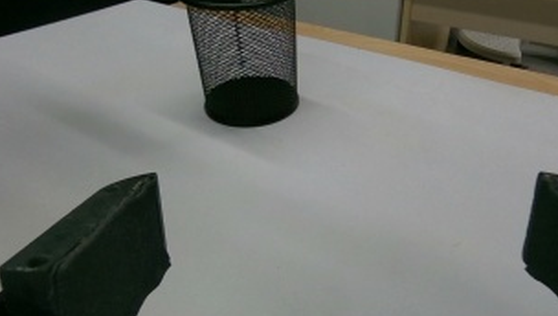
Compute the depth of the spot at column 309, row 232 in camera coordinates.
The camera is 9.0 in from the spot at column 309, row 232.
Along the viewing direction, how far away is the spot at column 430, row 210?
About 9.3 in.
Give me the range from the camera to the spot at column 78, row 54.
Somewhere near 18.9 in.
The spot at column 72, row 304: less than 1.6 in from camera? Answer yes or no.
no
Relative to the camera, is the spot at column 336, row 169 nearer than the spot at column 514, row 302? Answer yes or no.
no
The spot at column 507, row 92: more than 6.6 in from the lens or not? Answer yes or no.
yes
